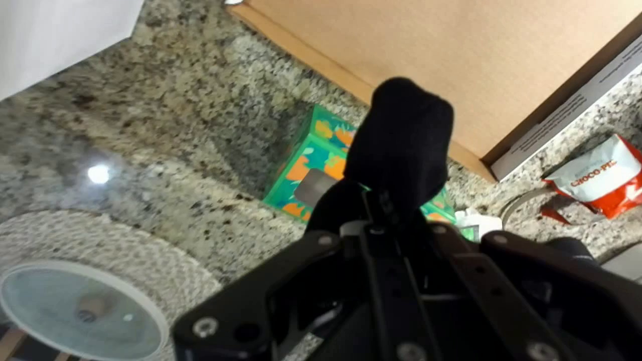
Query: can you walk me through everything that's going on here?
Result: a black gripper reaches over a speckled stone countertop, with a soft-looking black shape at its tip in front of a green box with orange and teal patterns. a big open brown box sits at the top, and a red and white snack packet is on the right. in the bottom left there's a round glass-like item on a pale textured mat.
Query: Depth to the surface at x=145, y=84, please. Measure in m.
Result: 0.49 m
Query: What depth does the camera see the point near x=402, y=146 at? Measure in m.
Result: 0.14 m
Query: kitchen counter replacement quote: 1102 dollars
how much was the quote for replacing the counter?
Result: the quote was 1102 dollars.
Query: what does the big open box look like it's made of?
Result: brown cardboard
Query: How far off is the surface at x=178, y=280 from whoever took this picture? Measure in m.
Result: 0.53 m
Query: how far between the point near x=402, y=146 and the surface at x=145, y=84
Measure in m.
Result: 0.46 m
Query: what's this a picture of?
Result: it's a view from above of a black gripper over a speckled counter with a few boxes, a snack packet and a round mat on it.
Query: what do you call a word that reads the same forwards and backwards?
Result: a palindrome
